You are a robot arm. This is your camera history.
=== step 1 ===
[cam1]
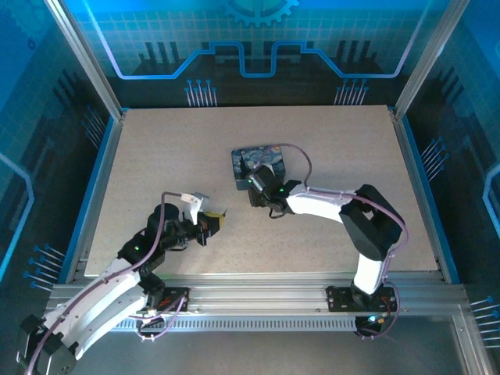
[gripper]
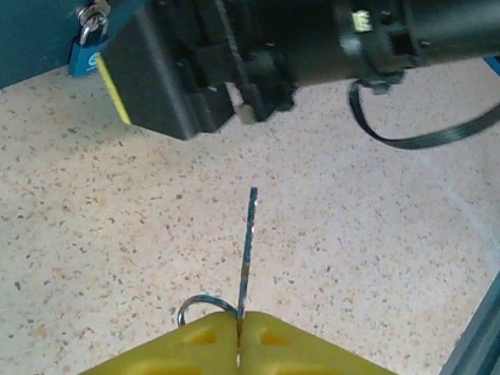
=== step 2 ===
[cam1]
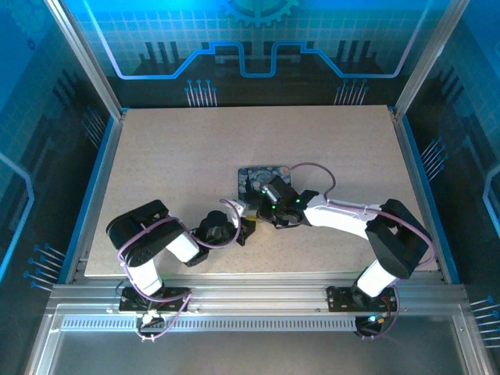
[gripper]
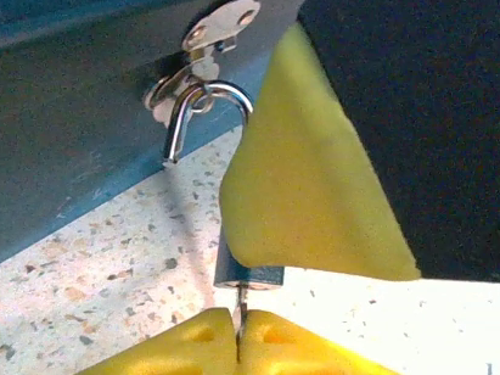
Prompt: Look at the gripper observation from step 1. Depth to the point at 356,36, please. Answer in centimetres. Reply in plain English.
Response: The camera is 17.4 cm from the point at 356,36.

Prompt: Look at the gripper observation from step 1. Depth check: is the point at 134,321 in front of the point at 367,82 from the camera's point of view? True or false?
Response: false

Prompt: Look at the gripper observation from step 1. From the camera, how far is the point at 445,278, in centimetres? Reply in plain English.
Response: The depth is 37.6 cm.

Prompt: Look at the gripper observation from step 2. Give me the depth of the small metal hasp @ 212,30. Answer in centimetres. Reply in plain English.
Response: The camera is 9.7 cm from the small metal hasp @ 212,30.

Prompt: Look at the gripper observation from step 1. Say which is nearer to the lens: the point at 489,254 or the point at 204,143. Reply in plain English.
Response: The point at 204,143 is closest.

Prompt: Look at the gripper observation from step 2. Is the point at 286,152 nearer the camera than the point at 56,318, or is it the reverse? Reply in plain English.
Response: The point at 286,152 is closest.

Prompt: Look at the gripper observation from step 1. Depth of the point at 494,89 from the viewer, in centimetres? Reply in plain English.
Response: Approximately 62.1 cm.

